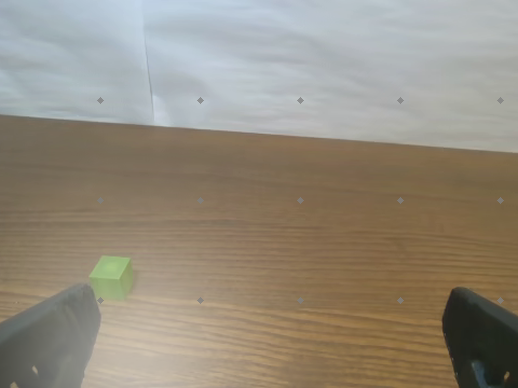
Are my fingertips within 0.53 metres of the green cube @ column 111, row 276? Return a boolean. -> true
